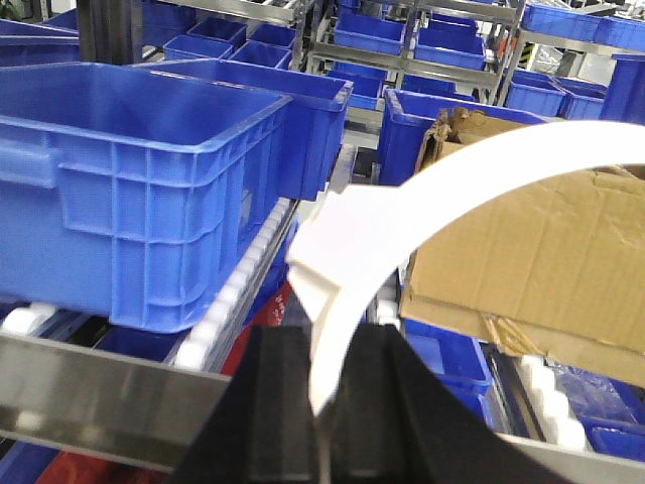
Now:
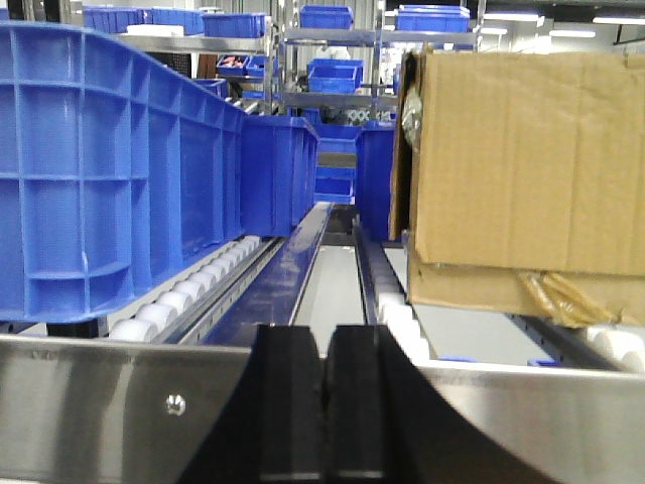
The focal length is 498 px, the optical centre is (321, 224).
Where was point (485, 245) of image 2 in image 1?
[460, 291]
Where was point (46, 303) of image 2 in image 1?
[155, 316]
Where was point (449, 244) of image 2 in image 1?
[435, 286]
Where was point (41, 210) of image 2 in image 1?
[157, 259]
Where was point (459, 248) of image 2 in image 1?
[441, 290]
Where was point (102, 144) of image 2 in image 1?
[198, 214]
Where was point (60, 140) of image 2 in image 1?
[173, 217]
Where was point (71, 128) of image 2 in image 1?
[180, 209]
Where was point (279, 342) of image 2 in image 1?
on the gripper
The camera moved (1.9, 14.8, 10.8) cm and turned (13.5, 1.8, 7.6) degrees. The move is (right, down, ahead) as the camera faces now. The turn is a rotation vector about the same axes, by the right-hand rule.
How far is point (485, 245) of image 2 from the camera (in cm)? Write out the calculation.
In image 1: (460, 291)
Lens distortion: small
With the camera's turn undone = (460, 291) rotated by (-13.5, -1.8, -7.6) degrees = (467, 396)
Shift in y = 396 - 245 = 151 px
Pixels from centre = 396 - 224 = 172 px
Depth = (focal length · move down - pixels from centre · move ahead) / shift = (498 · 14.8 - 172 · 10.8) / 151 = (7370.4 - 1857.6) / 151 = 5512.8 / 151 = 36.5 cm
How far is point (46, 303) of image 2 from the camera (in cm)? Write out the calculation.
In image 1: (155, 316)
Lens distortion: small
With the camera's turn undone = (155, 316) rotated by (-13.5, -1.8, -7.6) degrees = (146, 472)
Shift in y = 472 - 303 = 169 px
Pixels from centre = 472 - 224 = 248 px
Depth = (focal length · move down - pixels from centre · move ahead) / shift = (498 · 14.8 - 248 · 10.8) / 169 = (7370.4 - 2678.4) / 169 = 4692 / 169 = 27.8 cm
